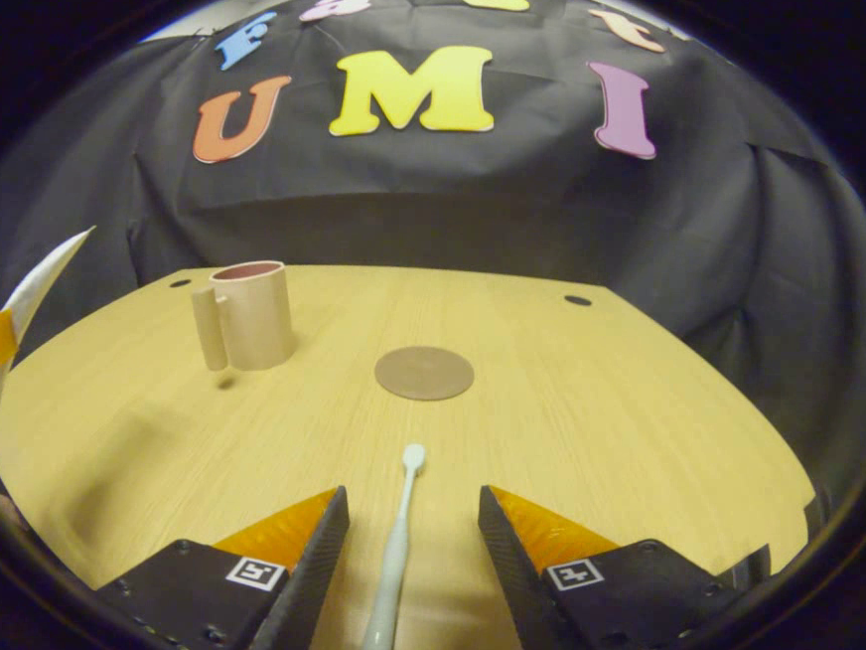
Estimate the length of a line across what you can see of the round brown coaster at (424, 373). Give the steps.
True size ≈ 9.4 cm
Edge pixels: (374, 373), (474, 373)
Size in pixels = 474 - 374 = 100 px
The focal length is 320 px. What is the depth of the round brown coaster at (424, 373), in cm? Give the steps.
Depth = focal length * true size / size in pixels = 320 * 9.4 / 100 = 30.1 cm
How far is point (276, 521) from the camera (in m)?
0.104
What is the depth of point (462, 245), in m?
0.644
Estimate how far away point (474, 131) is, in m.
0.503
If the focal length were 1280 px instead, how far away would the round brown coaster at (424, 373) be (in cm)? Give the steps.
Depth = focal length * true size / size in pixels = 1280 * 9.4 / 100 = 120.3 cm
